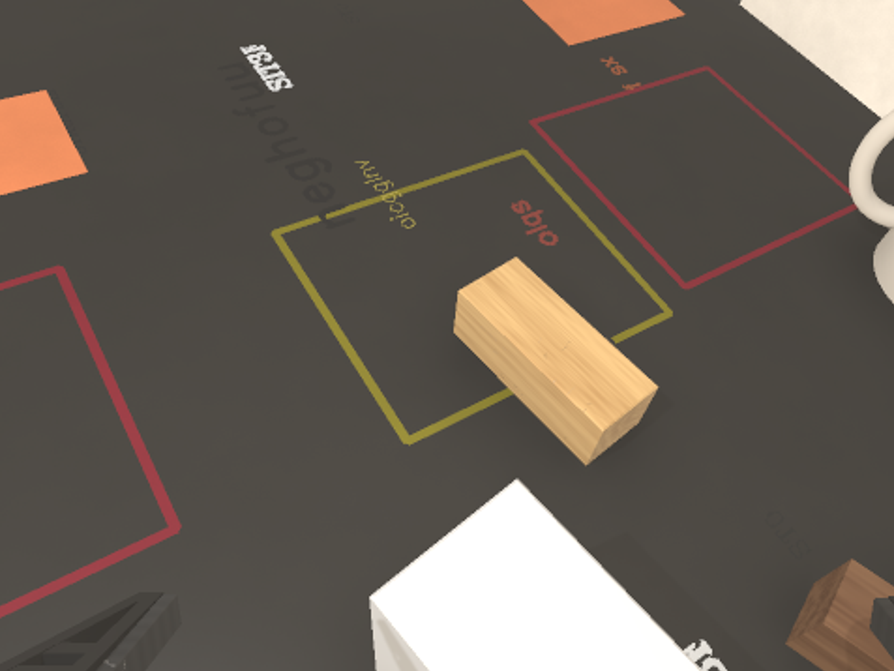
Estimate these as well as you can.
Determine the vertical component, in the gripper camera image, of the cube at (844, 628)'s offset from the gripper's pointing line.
Down by 3.2 inches.
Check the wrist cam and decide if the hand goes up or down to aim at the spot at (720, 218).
Up.
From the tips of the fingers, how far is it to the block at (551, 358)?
About 7.0 inches.
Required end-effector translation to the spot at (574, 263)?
Right by 0.9 inches / up by 0.7 inches / forward by 10.0 inches.
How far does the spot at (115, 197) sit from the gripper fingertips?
About 12.1 inches.
